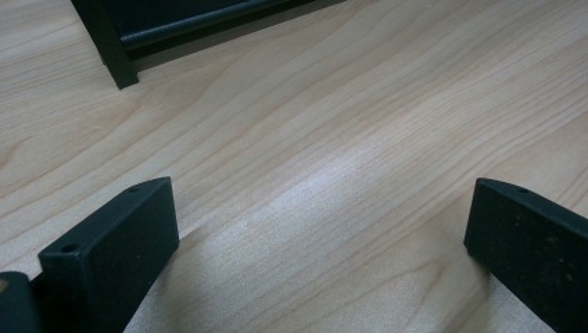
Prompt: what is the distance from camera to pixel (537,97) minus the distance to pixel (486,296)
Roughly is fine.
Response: Around 4 centimetres, I think.

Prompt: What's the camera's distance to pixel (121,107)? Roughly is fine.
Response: Maybe 11 centimetres.

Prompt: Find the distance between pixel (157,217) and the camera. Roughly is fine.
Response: 7 centimetres.

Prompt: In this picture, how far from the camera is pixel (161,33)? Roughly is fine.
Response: Close to 12 centimetres.

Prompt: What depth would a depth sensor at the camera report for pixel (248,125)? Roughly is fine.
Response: It's roughly 11 centimetres from the lens.

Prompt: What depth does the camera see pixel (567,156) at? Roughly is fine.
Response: The camera is 10 centimetres from pixel (567,156).

